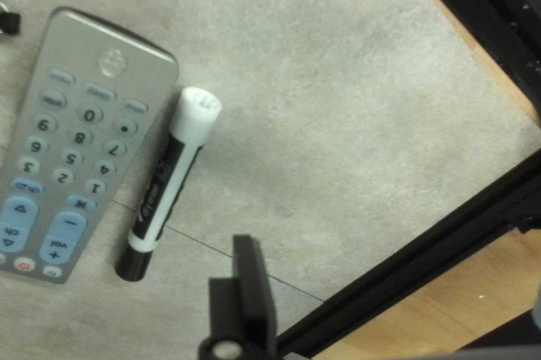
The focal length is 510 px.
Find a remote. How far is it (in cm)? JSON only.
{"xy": [103, 75], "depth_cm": 18.9}
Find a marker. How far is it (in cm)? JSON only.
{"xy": [199, 106], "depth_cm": 21.6}
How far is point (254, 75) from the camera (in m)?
0.23
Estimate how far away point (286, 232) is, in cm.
29.9
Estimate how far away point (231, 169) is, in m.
0.26
